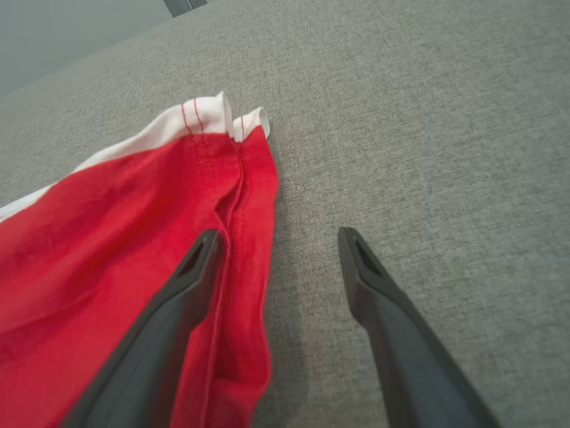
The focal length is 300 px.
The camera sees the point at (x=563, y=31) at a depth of 5.4 inches.
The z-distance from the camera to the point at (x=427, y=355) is 2.5 inches.
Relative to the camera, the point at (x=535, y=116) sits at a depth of 4.7 inches.
